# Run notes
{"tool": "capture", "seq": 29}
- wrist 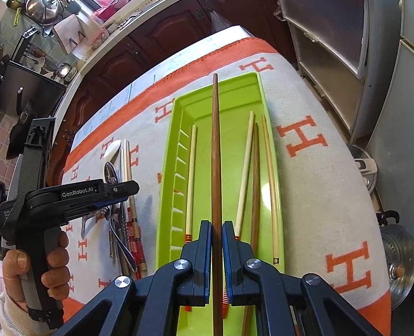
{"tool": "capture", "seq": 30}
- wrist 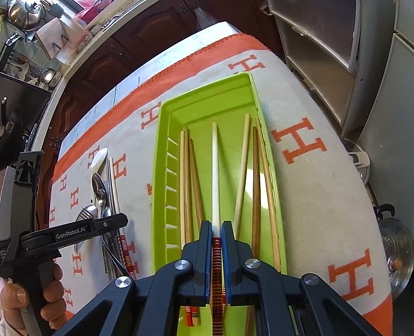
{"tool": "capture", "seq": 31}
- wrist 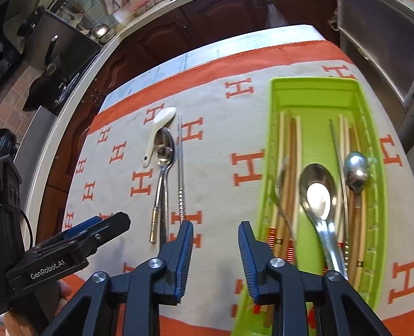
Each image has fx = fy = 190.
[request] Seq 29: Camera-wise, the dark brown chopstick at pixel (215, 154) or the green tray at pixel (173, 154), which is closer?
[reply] The dark brown chopstick.
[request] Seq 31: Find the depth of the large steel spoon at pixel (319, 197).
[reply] Approximately 16.6 cm.
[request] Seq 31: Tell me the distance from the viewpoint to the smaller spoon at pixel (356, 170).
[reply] Approximately 15.1 cm.
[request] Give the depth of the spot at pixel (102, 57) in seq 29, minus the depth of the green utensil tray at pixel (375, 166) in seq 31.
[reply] 63.9 cm.
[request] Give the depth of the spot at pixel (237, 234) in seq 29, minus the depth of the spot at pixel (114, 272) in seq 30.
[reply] -5.1 cm.
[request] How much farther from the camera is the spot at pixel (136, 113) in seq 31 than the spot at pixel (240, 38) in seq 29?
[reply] 6.4 cm.
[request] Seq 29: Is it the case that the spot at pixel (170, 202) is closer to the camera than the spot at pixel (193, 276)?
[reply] No.
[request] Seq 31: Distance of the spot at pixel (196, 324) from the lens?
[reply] Approximately 16.3 cm.
